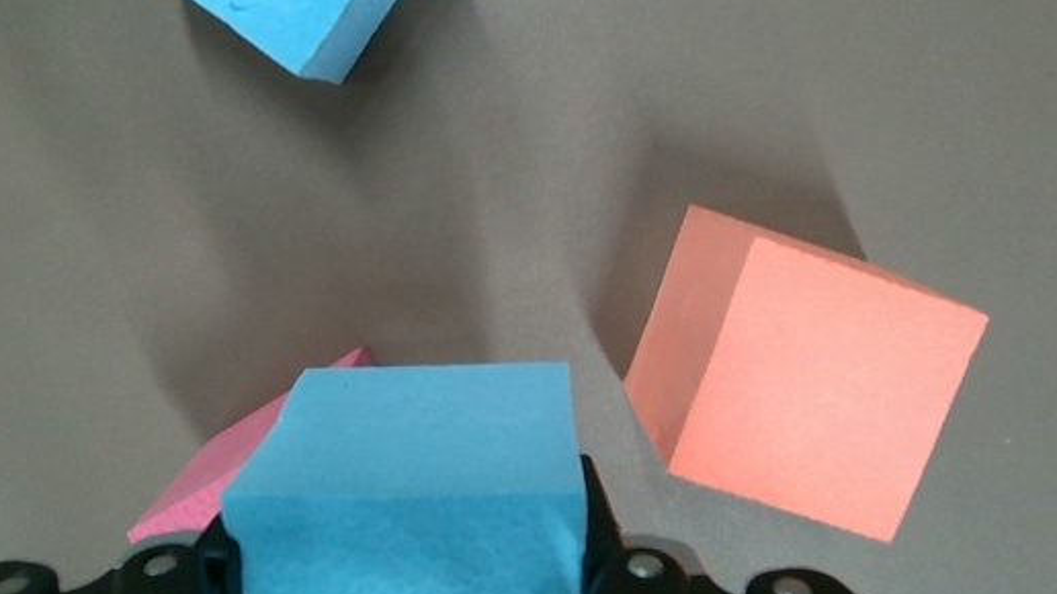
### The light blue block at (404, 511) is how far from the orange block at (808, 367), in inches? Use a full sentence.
The direct distance between the orange block at (808, 367) and the light blue block at (404, 511) works out to 4.5 inches.

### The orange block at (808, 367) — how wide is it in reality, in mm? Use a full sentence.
The real width of the orange block at (808, 367) is roughly 80 millimetres.

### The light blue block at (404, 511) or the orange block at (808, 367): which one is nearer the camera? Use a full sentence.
Between the light blue block at (404, 511) and the orange block at (808, 367), the lens is nearest to the light blue block.

